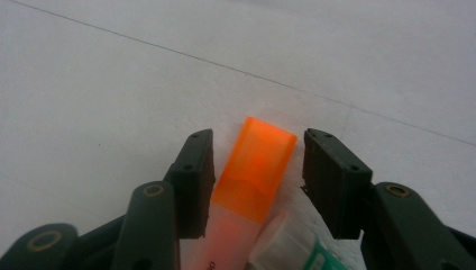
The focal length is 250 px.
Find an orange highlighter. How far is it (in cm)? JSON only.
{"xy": [247, 188], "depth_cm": 10.0}
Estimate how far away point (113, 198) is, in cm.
12.1
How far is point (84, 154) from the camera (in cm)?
12.5
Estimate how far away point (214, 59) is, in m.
0.124
